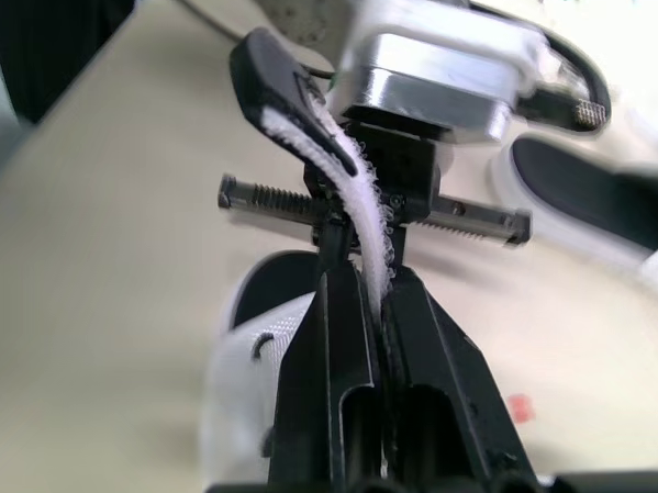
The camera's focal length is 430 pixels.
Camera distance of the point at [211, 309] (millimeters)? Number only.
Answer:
174
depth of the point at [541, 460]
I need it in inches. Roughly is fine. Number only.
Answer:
7
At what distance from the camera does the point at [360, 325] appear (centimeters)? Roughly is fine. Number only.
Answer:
7
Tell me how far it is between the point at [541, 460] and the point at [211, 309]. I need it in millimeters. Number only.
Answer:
160
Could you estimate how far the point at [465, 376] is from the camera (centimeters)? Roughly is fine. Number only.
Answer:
6
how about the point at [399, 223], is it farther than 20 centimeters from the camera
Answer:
No
